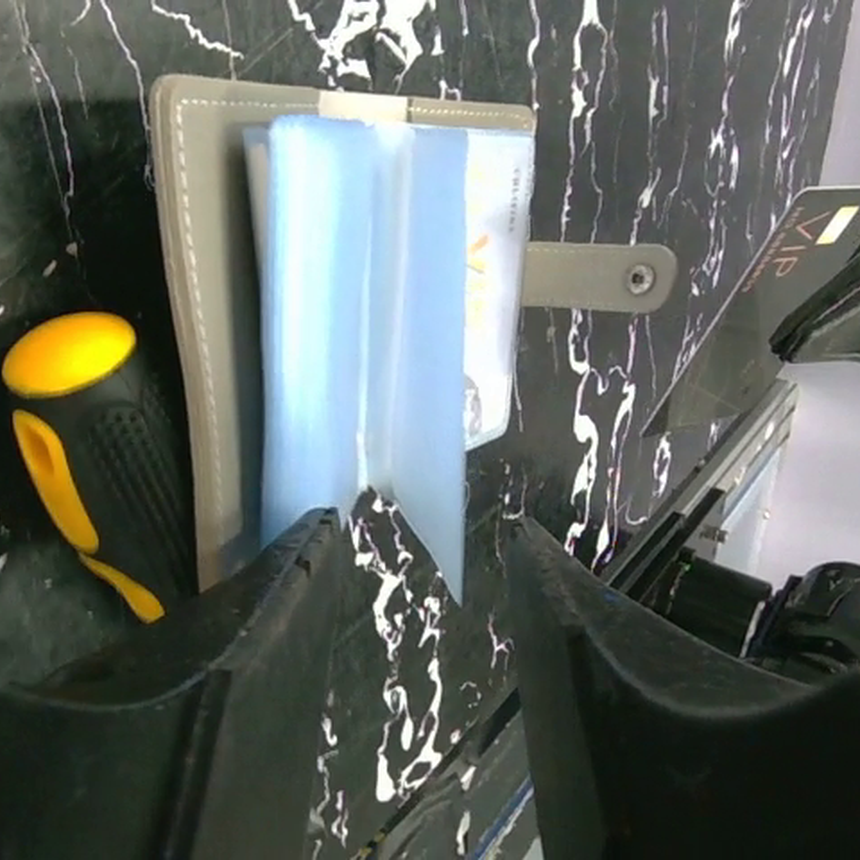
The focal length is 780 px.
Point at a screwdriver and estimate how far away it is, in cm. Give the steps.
Position in the image: (101, 447)
Opposite edges: (39, 497), (175, 438)
Size in pixels = sqrt((175 - 39)**2 + (497 - 438)**2) = 148 px
True size ~ 2.4 cm
Depth = focal length * true size / size in pixels = 780 * 2.4 / 148 = 12.6 cm
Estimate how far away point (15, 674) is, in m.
0.15
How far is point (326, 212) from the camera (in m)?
0.14
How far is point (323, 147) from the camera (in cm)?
13.0
